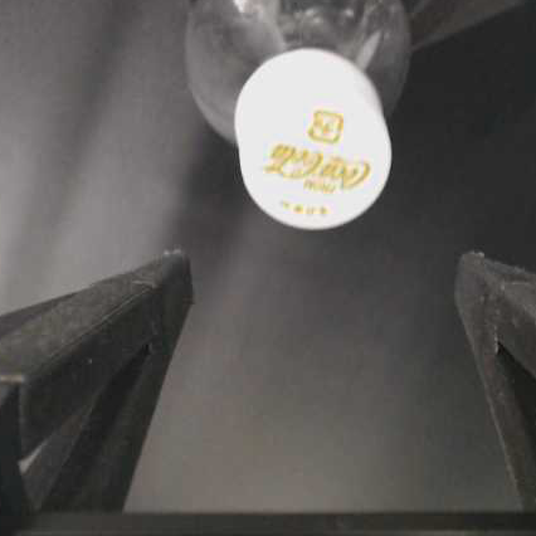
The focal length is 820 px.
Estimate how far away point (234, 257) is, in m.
0.35
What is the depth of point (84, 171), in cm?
32.6
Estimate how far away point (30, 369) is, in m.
0.09
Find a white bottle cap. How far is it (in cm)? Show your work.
Position in the image: (313, 142)
Edges: (296, 51), (328, 228)
Size in pixels = √((328 - 296)² + (228 - 51)²) = 180 px
Actual size ≈ 3.6 cm
Depth = focal length × actual size / size in pixels = 820 × 3.6 / 180 = 16.4 cm
